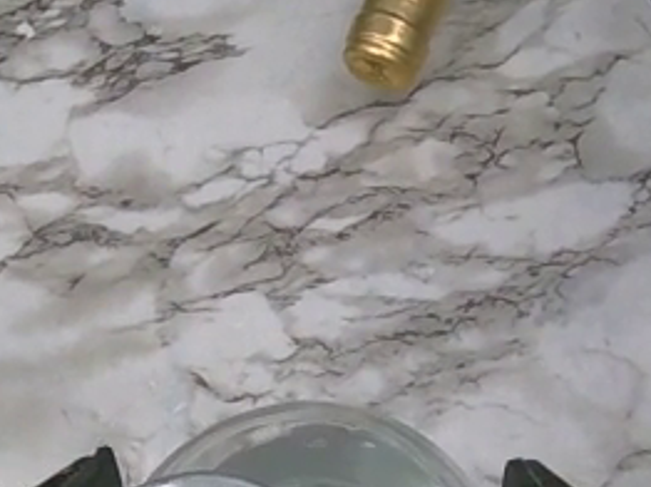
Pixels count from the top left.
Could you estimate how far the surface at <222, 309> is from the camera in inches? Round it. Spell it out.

Fifteen inches

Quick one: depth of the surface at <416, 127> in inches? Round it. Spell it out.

Fifteen inches

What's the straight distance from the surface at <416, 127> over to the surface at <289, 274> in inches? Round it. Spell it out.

Three inches

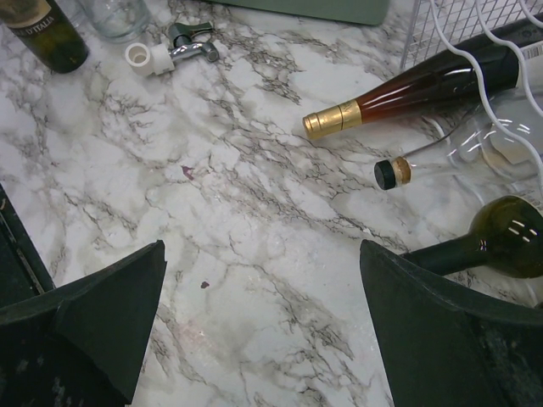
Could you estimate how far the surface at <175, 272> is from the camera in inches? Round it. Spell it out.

Fifteen inches

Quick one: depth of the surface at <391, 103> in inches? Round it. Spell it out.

Fourteen inches

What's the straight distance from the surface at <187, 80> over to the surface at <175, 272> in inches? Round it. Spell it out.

Eleven inches

